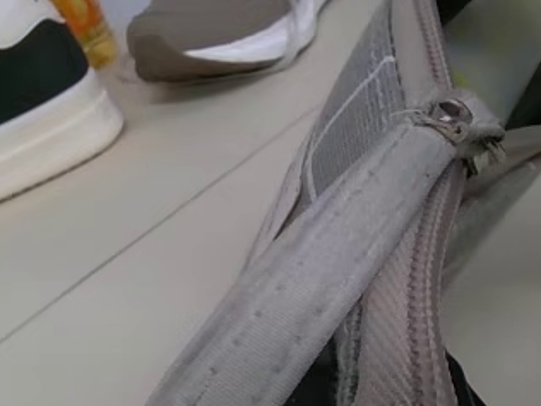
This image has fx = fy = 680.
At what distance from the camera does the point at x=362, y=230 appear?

6.8cm

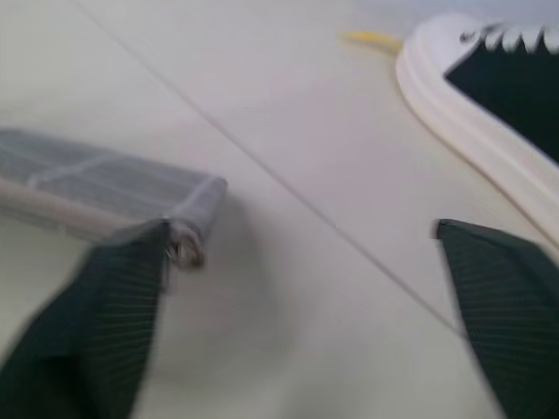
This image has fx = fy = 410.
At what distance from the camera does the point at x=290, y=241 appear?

21.3cm

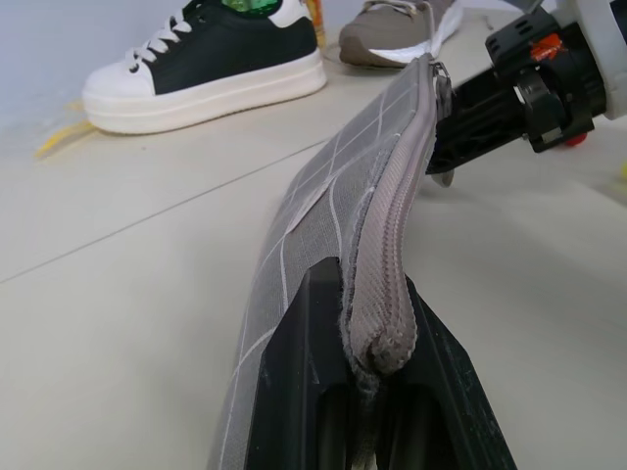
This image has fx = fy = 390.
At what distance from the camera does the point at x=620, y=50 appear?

14.9cm

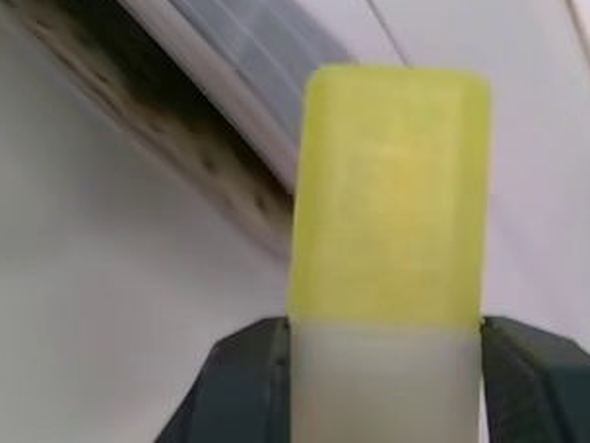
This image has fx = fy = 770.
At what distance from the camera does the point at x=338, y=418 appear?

9.2cm

